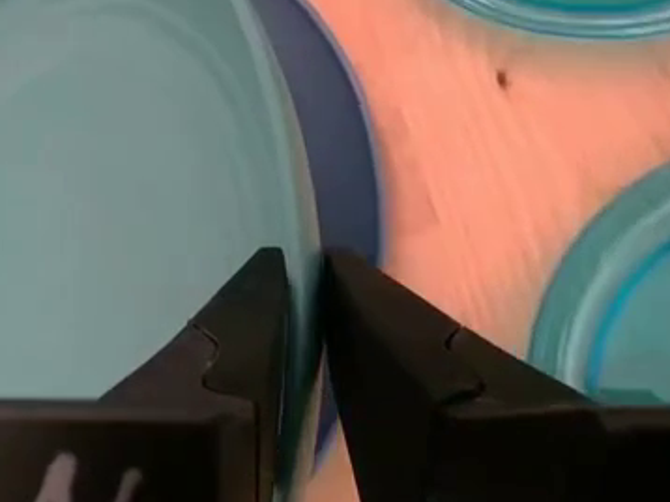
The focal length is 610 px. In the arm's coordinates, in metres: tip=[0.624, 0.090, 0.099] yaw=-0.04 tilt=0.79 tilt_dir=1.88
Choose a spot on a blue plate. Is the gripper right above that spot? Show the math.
Blue plate: at (332, 143)
Where the gripper would land: (383, 342)
Gap right in the image ≈ -0.010 m
Gap up in the image ≈ 0.065 m
Image right, in the arm's axes = (cos(yaw), sin(yaw)) = (cos(-0.04), sin(-0.04)) = (0.999, -0.040)
Image up, in the arm's axes = (-sin(yaw), cos(yaw)) = (0.040, 0.999)
Move = gap right × image right + gap up × image up = -0.010 × (0.999, -0.040) + 0.065 × (0.040, 0.999) = (-0.007, 0.065) m
Target = tip + move = (0.624, 0.090) + (-0.007, 0.065) = (0.617, 0.155) m
Distance to move = √((-0.007)² + 0.065²) = 0.065 m
Lined up (within 0.02 m)? 0.065 ≥ 0.02, so no
